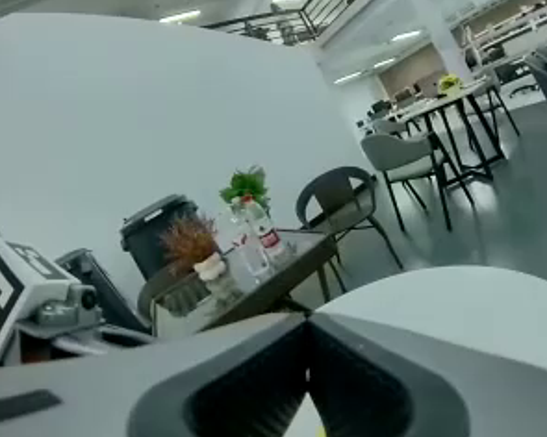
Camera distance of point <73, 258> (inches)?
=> 71.1 in, roughly.
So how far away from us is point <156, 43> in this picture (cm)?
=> That's 264.3 cm.
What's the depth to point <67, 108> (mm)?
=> The camera is 2322 mm from point <67, 108>.
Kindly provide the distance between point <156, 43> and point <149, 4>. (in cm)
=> It comes to 468.0 cm.
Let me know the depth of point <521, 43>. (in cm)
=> Roughly 238.3 cm.
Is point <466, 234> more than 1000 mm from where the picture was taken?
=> yes
